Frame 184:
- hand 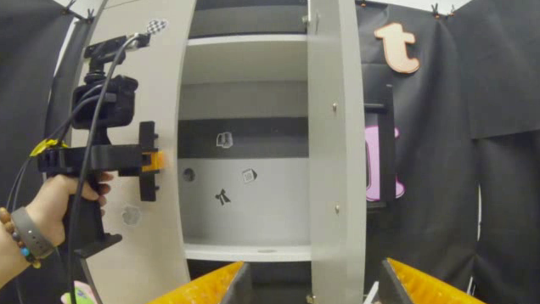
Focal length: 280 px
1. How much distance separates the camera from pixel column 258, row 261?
48.5 cm
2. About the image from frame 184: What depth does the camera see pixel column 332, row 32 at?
23.7 cm
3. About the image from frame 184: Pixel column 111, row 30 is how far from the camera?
47.7 cm
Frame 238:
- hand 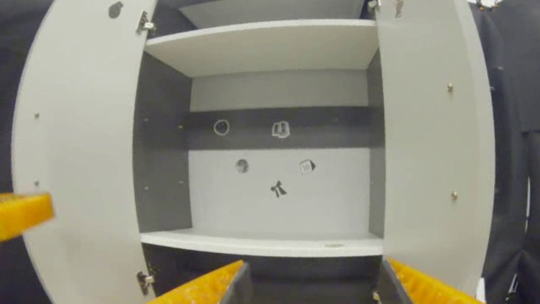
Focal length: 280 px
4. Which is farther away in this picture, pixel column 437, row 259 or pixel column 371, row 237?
pixel column 371, row 237
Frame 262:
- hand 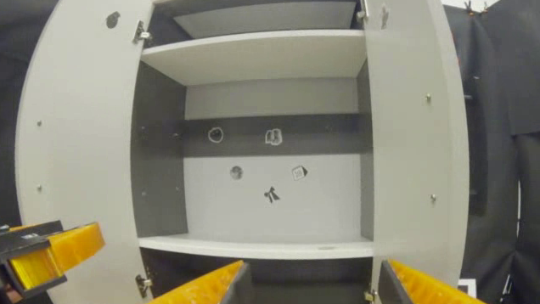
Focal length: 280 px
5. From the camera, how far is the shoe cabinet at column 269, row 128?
76.3 cm
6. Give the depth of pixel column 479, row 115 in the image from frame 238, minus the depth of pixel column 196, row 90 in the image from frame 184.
-62.8 cm
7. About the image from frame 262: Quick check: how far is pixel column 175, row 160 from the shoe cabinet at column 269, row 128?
28.7 cm
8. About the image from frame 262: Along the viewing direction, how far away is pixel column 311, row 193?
73.9 cm
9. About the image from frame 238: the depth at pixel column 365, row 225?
69.1 cm
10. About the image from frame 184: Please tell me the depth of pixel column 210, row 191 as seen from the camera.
76.8 cm
